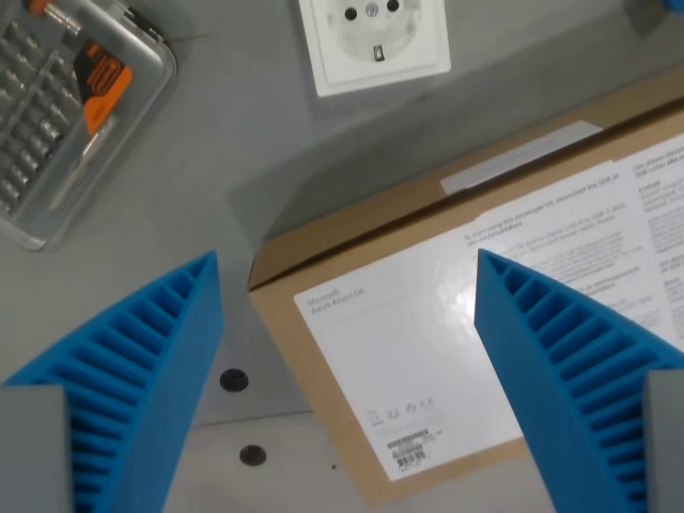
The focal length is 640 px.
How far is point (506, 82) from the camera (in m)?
0.34
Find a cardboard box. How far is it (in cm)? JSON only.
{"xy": [402, 218], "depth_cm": 30.6}
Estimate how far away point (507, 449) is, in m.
0.36
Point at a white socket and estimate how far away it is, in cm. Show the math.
Location: (364, 43)
Endpoints: (309, 48), (447, 33)
Size in pixels = √((447 - 309)² + (48 - 33)²) = 139 px
Real size ≈ 6.0 cm
Distance = focal length · real size / size in pixels = 640 · 6.0 / 139 = 27.6 cm
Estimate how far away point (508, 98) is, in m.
0.34
